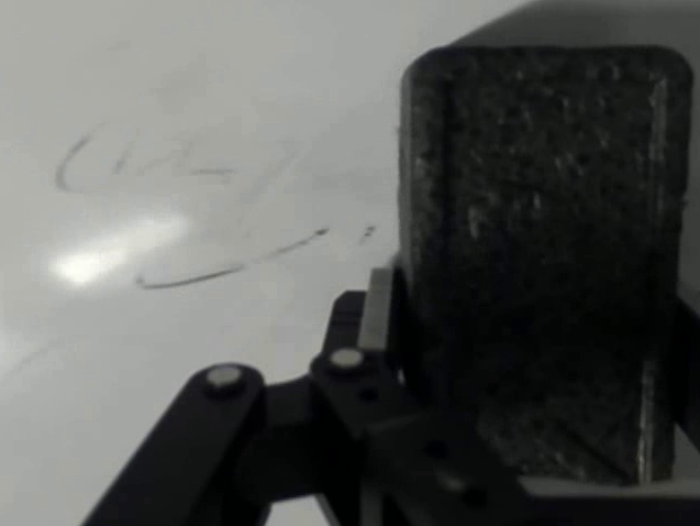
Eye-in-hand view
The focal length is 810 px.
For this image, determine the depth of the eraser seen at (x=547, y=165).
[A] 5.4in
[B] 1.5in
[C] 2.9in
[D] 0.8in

A

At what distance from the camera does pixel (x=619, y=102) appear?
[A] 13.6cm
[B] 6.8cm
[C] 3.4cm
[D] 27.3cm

A

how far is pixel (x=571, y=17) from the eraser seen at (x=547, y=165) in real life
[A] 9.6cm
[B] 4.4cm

B

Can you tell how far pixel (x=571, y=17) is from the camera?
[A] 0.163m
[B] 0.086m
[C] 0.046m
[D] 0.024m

A

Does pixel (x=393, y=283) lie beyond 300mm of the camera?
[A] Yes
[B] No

B

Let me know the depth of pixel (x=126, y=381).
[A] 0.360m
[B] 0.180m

B

